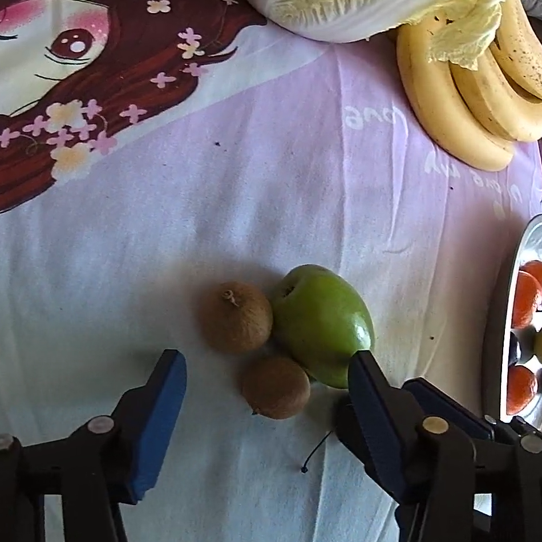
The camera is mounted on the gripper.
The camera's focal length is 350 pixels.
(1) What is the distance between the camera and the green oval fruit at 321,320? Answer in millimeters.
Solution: 118
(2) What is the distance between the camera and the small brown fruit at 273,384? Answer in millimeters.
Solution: 118
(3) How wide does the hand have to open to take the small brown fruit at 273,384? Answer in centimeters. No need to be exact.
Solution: 2
